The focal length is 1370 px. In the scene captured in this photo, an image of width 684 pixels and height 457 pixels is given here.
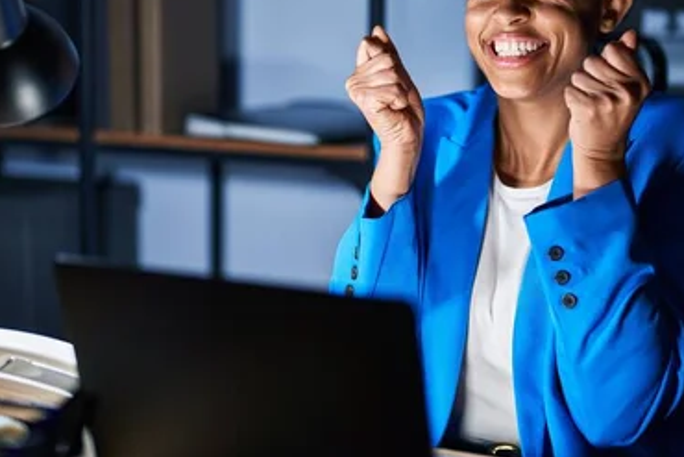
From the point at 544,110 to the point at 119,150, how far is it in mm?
1146

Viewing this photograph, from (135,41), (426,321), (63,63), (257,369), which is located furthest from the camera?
(135,41)

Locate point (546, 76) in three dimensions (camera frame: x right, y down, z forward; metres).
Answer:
(0.25, -0.18, 1.65)

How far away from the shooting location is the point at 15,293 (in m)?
2.69

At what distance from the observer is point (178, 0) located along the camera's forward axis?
8.45 feet

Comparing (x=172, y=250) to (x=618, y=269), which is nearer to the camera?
(x=618, y=269)

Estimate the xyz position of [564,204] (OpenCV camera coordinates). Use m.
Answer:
(0.24, -0.03, 1.44)

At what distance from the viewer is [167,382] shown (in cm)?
102

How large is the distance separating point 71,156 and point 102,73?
49 cm

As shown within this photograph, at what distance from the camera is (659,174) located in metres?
1.55

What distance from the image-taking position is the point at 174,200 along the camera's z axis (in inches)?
115

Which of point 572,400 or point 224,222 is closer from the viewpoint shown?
point 572,400

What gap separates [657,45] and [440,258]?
766mm

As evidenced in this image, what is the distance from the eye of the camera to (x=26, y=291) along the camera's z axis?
8.81 feet

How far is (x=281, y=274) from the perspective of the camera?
2792mm

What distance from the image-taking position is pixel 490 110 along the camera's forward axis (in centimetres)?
173

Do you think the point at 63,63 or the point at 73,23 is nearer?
the point at 63,63

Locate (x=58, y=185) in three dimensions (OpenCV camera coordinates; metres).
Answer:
(-0.59, -0.09, 2.86)

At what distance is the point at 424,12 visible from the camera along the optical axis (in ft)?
8.46

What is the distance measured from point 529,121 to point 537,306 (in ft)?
0.89

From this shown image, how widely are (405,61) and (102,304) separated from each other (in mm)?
1650

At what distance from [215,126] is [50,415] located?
1.50 metres

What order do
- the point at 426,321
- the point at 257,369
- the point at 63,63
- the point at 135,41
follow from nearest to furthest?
1. the point at 257,369
2. the point at 63,63
3. the point at 426,321
4. the point at 135,41
